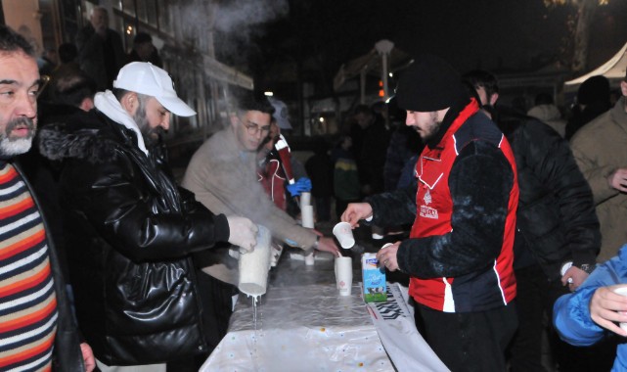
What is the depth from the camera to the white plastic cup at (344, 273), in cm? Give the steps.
Edge pixels: (342, 255), (345, 296)
Actual size across the view: about 22.3 cm
Size in the image = sqrt((345 - 342)^2 + (296 - 255)^2) = 41 px
Focal length: about 550 px
Depth = focal length * actual size / size in the image = 550 * 22.3 / 41 = 299.1 cm
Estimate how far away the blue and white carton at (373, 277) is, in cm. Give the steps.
Edge pixels: (372, 252), (375, 301)
Actual size across the view: about 26.3 cm
Size in the image = sqrt((375 - 372)^2 + (301 - 252)^2) = 49 px
Depth = focal length * actual size / size in the image = 550 * 26.3 / 49 = 295.2 cm
